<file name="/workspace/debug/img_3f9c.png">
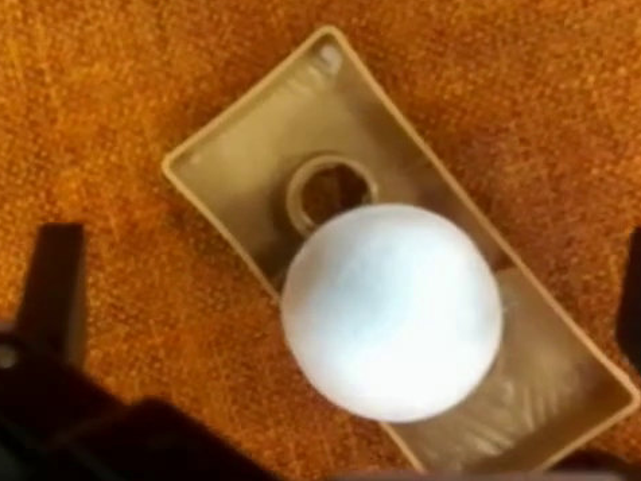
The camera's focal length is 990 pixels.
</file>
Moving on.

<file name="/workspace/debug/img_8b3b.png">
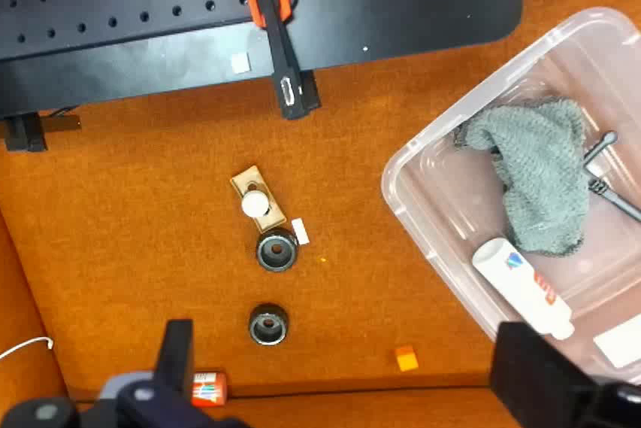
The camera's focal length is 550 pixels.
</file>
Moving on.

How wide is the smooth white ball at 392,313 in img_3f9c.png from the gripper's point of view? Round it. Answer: 0.04 m.
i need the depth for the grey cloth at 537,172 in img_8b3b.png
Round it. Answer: 0.66 m.
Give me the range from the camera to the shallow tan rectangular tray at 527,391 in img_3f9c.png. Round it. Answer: 0.19 m.
